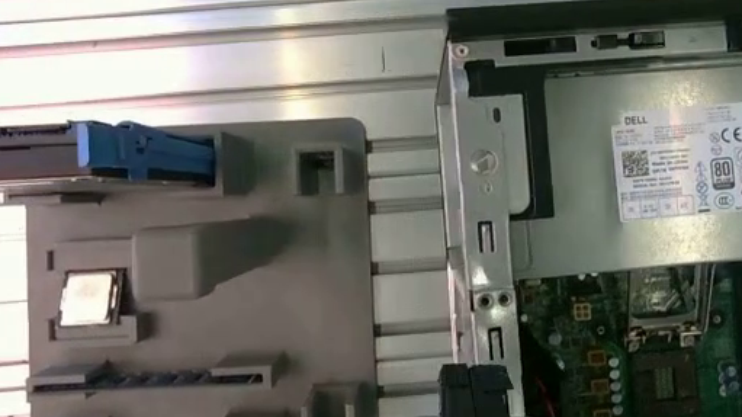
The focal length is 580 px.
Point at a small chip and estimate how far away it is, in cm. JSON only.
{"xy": [90, 298], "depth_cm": 35.3}
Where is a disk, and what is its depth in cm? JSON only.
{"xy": [98, 151], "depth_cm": 21.3}
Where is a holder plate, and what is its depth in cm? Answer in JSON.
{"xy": [205, 250], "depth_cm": 23.5}
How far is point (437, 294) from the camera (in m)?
0.375
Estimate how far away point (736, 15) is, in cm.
21.4
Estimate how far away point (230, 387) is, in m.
0.341
